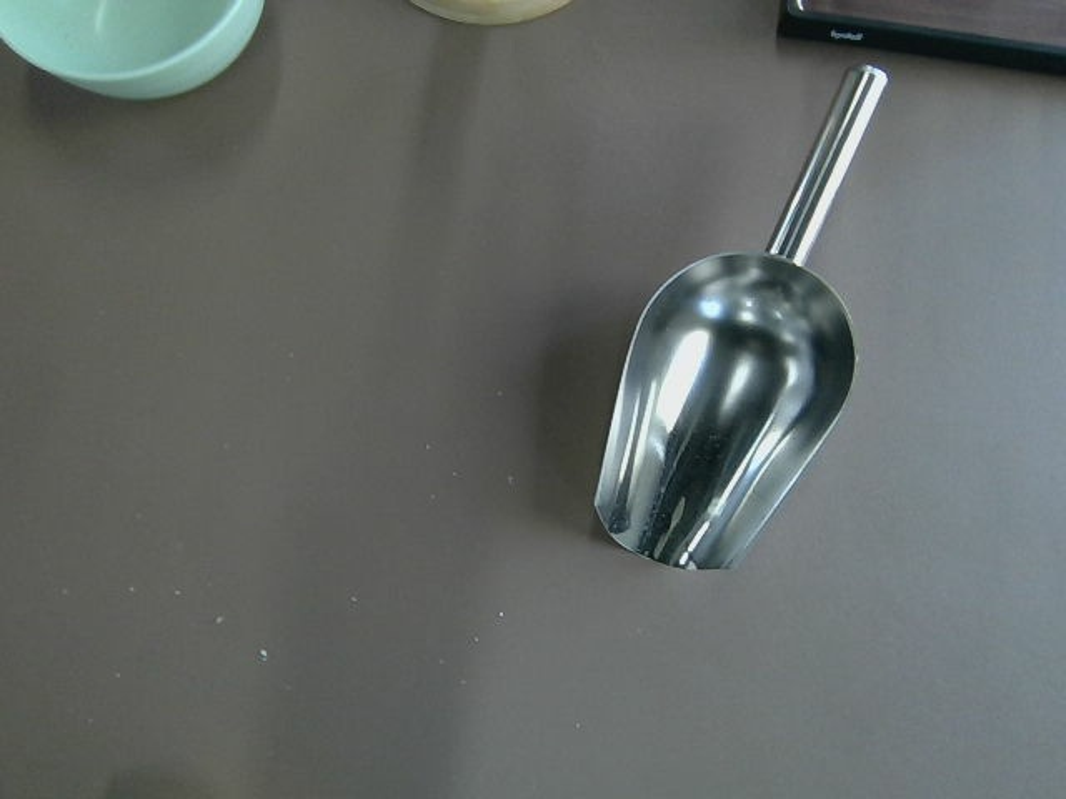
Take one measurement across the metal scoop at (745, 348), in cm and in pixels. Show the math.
True size ≈ 23.6 cm
Opposite edges: (664, 562), (854, 68)
Size in pixels = √((854 − 664)² + (562 − 68)²) = 529 px
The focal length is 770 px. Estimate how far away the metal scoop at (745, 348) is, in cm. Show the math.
Distance = focal length × true size ÷ size in pixels = 770 × 23.6 ÷ 529 = 34.4 cm
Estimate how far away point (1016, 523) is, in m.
0.363
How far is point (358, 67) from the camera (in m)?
0.403
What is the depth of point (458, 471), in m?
0.372
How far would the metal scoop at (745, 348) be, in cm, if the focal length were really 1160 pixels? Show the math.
Distance = focal length × true size ÷ size in pixels = 1160 × 23.6 ÷ 529 = 51.8 cm
